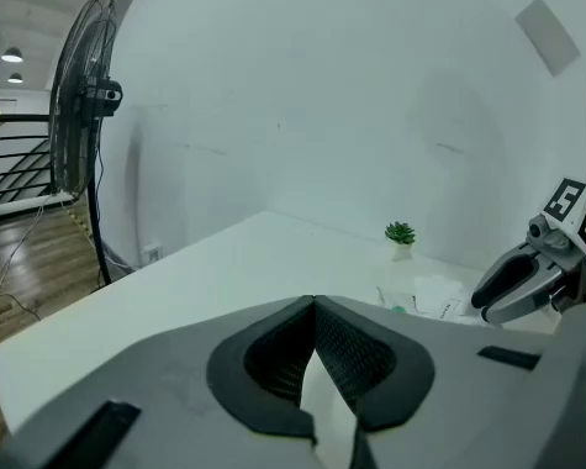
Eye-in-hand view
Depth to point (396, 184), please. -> 42.0 centimetres
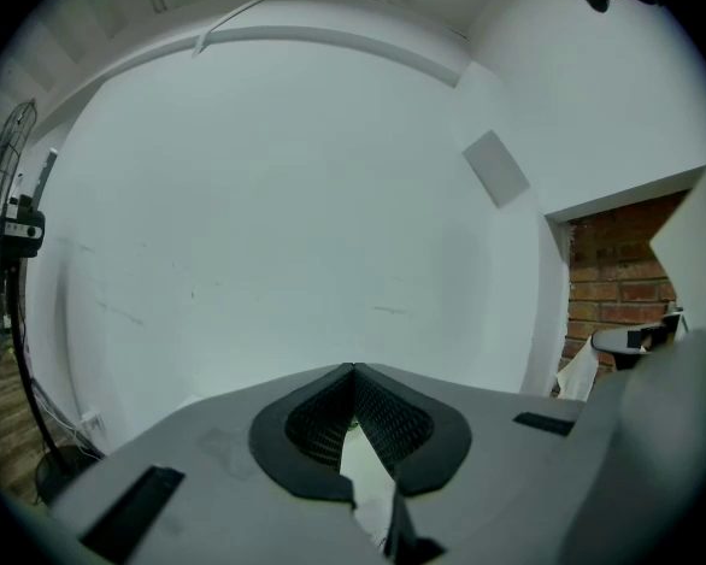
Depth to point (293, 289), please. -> 38.6 centimetres
